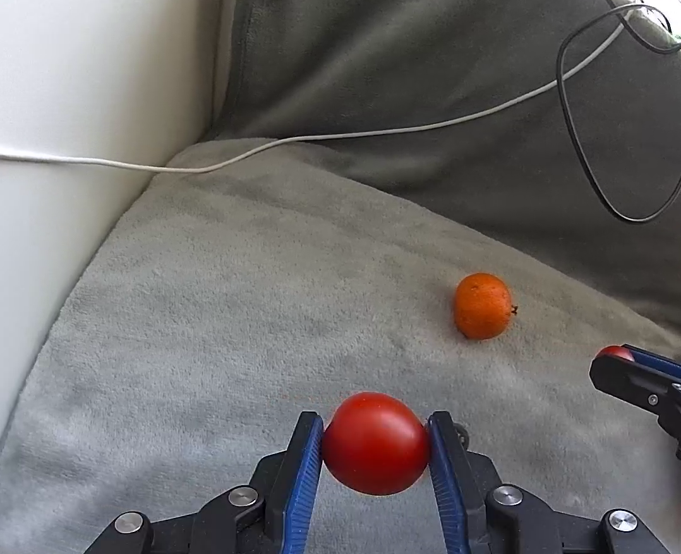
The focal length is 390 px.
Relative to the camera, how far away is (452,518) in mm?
68

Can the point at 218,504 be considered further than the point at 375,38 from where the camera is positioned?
No

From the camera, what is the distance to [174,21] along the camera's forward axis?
6.76 inches

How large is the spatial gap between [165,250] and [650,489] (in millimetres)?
350

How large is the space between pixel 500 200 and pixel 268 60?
0.638ft

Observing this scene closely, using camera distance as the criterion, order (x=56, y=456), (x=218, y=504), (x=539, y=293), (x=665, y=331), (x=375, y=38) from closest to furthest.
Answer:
(x=218, y=504)
(x=56, y=456)
(x=375, y=38)
(x=539, y=293)
(x=665, y=331)

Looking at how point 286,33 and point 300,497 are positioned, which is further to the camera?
point 286,33

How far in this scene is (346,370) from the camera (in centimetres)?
18.2

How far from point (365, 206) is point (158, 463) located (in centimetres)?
18.4

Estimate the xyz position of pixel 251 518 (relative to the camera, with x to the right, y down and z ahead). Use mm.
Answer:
(-20, 48, 67)

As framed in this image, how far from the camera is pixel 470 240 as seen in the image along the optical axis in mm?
250

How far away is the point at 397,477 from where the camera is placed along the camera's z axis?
95 mm

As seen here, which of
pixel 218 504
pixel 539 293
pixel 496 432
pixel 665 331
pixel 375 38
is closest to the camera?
pixel 218 504

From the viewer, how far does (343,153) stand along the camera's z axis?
0.278 metres

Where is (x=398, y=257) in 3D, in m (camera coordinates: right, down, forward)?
(0.034, -0.012, 0.226)

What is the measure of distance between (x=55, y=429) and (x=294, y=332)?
128mm

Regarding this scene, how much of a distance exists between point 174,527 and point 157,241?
16.3 centimetres

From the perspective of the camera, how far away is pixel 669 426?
0.099 meters

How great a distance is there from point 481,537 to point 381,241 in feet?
0.611

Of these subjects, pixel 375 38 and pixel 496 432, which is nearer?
pixel 496 432

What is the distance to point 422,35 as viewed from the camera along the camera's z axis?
19.4cm

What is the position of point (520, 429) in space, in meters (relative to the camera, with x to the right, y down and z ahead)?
(0.098, 0.083, 0.185)

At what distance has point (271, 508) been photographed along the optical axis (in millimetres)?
67
